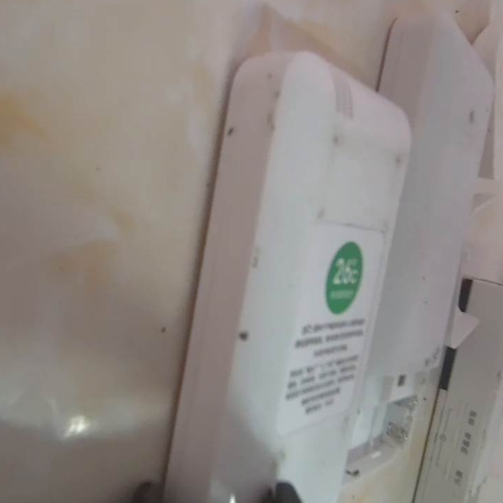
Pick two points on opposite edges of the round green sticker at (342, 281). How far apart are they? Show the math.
True size ≈ 1.5 cm
Opposite edges: (335, 313), (352, 242)
Apparent size = √((352 − 335)² + (313 − 242)²) = 73 px
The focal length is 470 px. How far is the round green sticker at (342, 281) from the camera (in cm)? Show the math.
Depth = focal length × true size / apparent size = 470 × 1.5 / 73 = 9.7 cm
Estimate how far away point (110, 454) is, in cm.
8.8
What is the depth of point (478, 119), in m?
0.143
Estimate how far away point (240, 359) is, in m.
0.086
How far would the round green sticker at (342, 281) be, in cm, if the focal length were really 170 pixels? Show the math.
Depth = focal length × true size / apparent size = 170 × 1.5 / 73 = 3.5 cm
